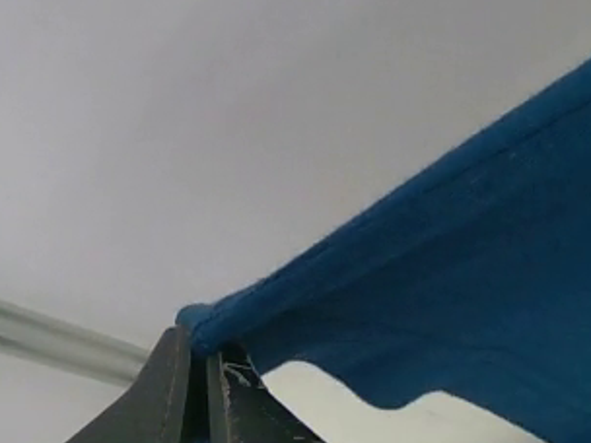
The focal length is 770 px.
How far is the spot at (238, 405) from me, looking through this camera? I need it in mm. ~101 millimetres
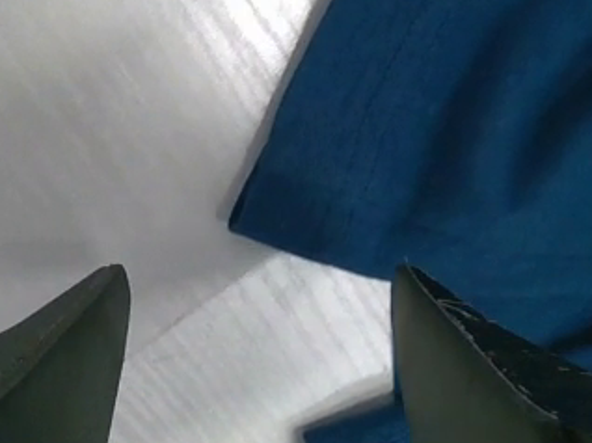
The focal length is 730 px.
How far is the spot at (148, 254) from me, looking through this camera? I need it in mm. ~159 millimetres
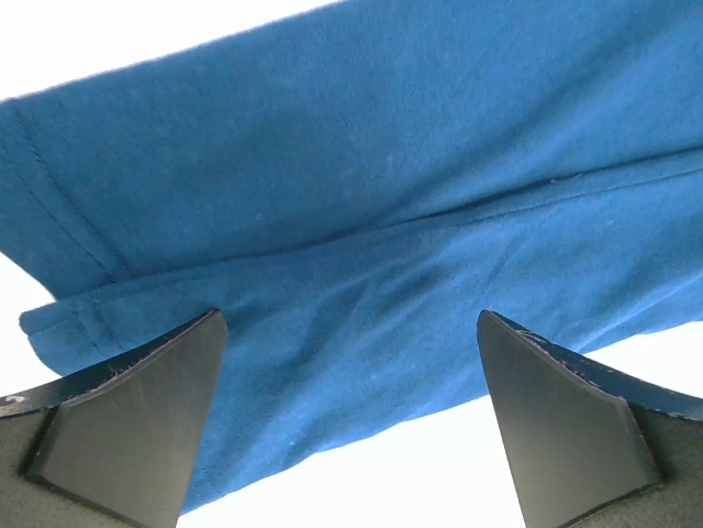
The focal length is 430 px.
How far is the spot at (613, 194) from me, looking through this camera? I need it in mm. ~176 millimetres
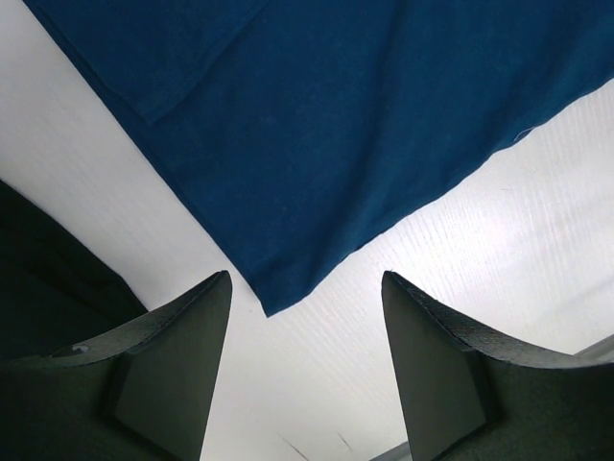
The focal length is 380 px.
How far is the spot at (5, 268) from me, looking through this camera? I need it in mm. ~186 millimetres
